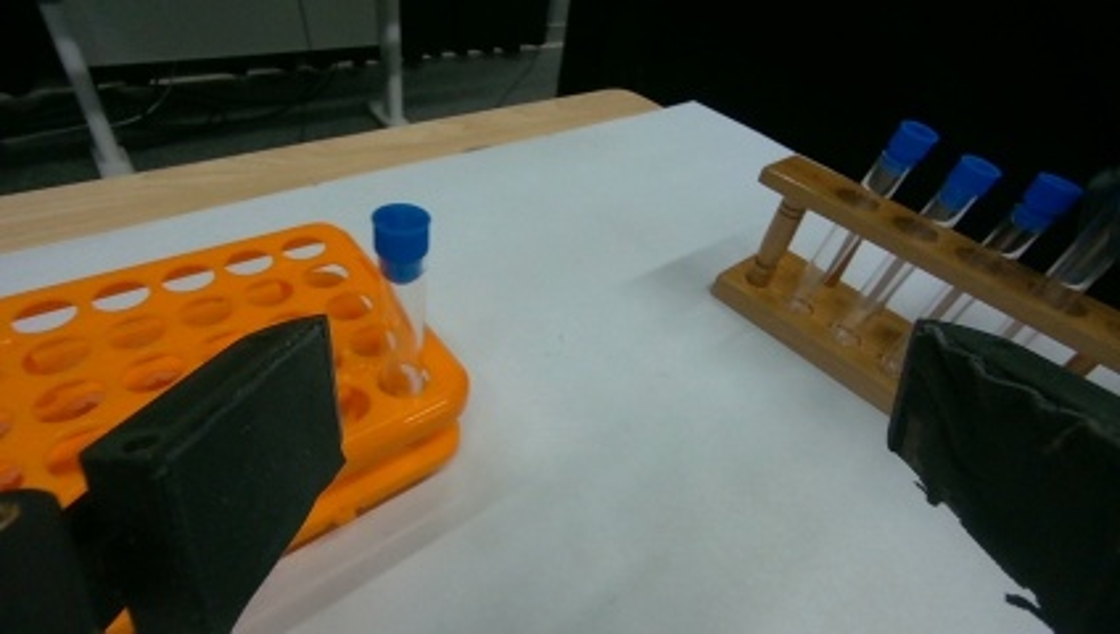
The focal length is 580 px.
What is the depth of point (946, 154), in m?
0.837
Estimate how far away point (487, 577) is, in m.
0.201
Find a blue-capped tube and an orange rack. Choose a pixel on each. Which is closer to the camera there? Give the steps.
Blue-capped tube: pixel (402, 220), depth ~ 16.2 cm
Orange rack: pixel (106, 336), depth ~ 19.6 cm
Depths: 16.2 < 19.6
Closer: blue-capped tube
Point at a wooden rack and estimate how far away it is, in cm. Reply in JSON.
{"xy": [751, 286], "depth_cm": 33.6}
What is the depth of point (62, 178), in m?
1.358
